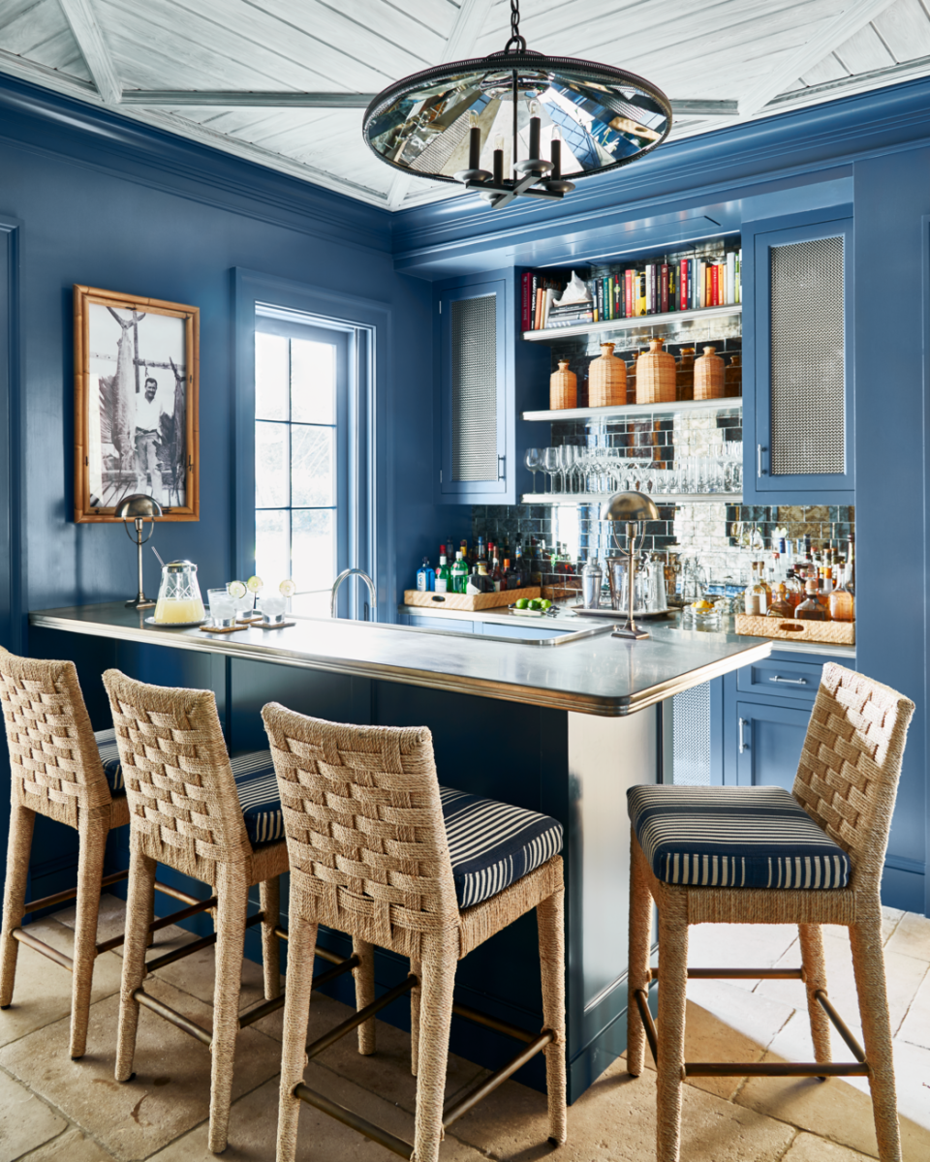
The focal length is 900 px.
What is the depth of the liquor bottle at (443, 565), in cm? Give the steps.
Opposite edges: (443, 545), (443, 592)
Real size ≈ 25.1 cm
Size in pixels = 592 - 545 = 47 px
Distance from the camera = focal length * real size / size in pixels = 900 * 25.1 / 47 = 480.6 cm
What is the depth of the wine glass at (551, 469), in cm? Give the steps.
Opposite edges: (550, 446), (550, 492)
Real size ≈ 23.1 cm
Size in pixels = 492 - 446 = 46 px
Distance from the camera = focal length * real size / size in pixels = 900 * 23.1 / 46 = 452.0 cm
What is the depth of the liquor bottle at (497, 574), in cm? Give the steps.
Opposite edges: (494, 557), (500, 591)
Real size ≈ 18.4 cm
Size in pixels = sqrt((500 - 494)^2 + (591 - 557)^2) = 35 px
Distance from the camera = focal length * real size / size in pixels = 900 * 18.4 / 35 = 473.1 cm
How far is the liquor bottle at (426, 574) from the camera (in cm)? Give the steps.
Opposite edges: (426, 556), (424, 590)
Real size ≈ 18.5 cm
Size in pixels = sqrt((426 - 424)^2 + (590 - 556)^2) = 34 px
Distance from the camera = focal length * real size / size in pixels = 900 * 18.5 / 34 = 489.7 cm
